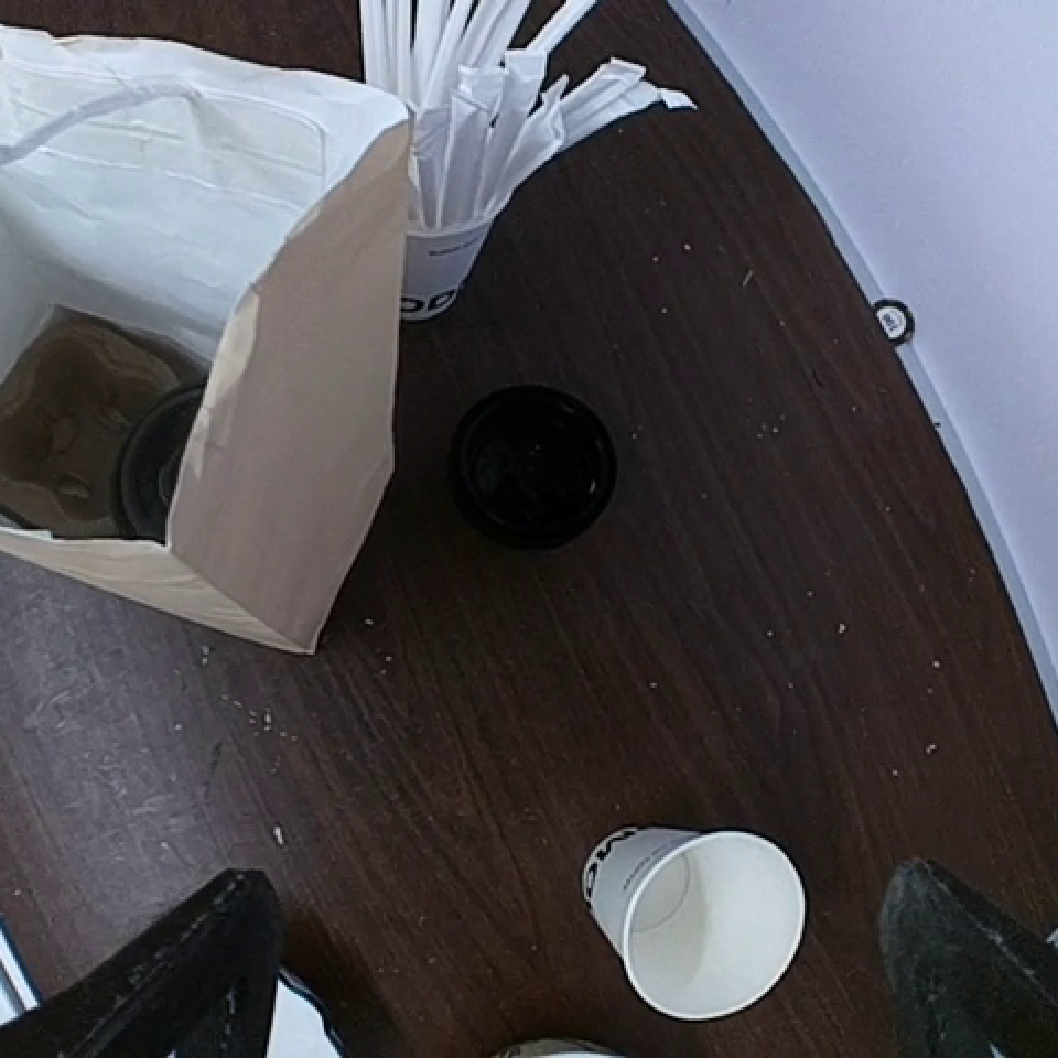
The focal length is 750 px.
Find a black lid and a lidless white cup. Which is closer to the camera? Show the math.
Black lid: at (532, 452), depth ≈ 41.2 cm
Lidless white cup: at (699, 913), depth ≈ 32.5 cm
Compare the depths: 32.5 < 41.2
Answer: lidless white cup
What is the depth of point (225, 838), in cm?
33.9
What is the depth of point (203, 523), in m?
0.139
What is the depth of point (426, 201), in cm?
29.2
